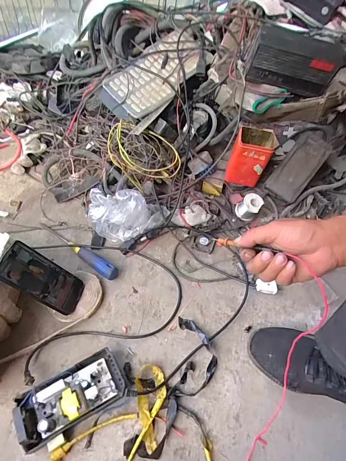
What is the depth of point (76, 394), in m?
0.457
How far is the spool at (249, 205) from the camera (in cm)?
73.4
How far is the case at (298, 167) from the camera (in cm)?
73.3
